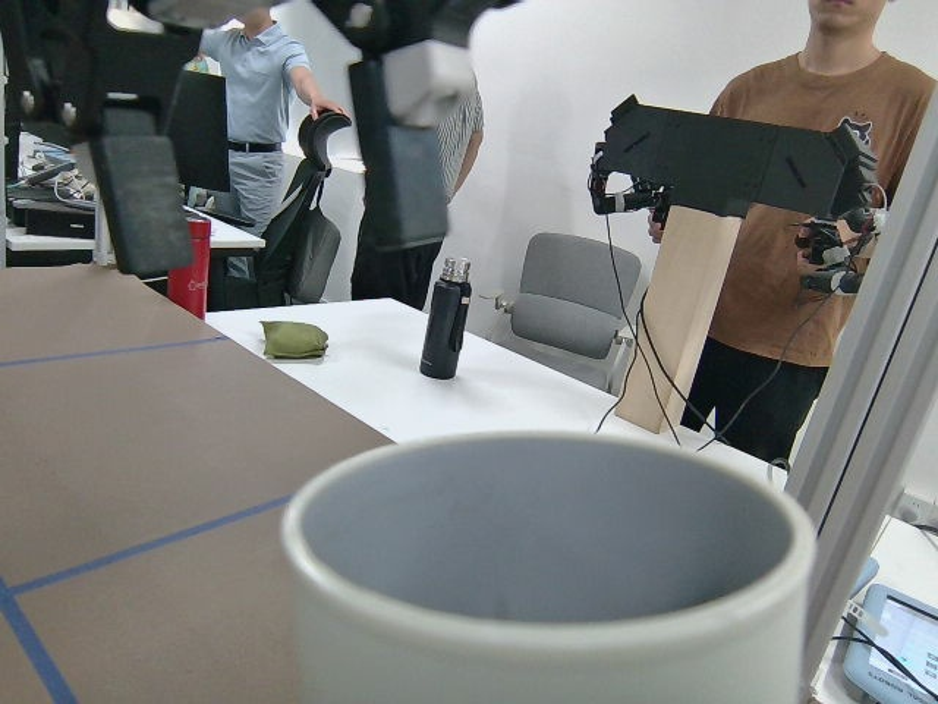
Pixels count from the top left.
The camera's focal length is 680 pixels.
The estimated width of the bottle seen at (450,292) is six centimetres.
